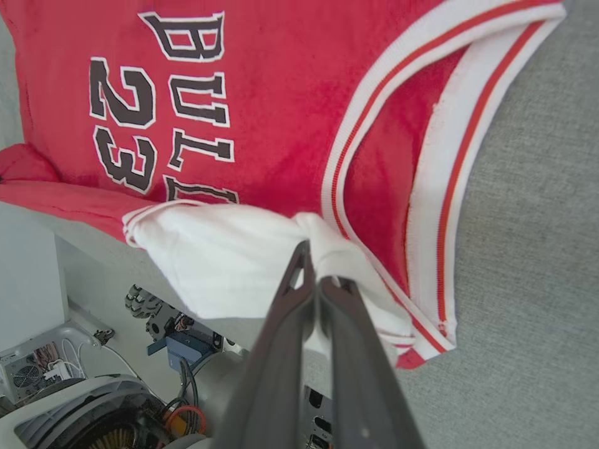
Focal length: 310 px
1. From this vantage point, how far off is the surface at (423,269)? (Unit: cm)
15.1cm
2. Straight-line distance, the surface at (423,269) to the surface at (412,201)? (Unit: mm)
34mm
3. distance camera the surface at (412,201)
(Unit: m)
0.145m
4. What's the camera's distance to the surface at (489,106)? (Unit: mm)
121mm
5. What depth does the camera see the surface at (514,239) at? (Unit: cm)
12.9cm
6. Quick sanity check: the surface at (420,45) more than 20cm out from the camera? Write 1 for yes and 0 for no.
0
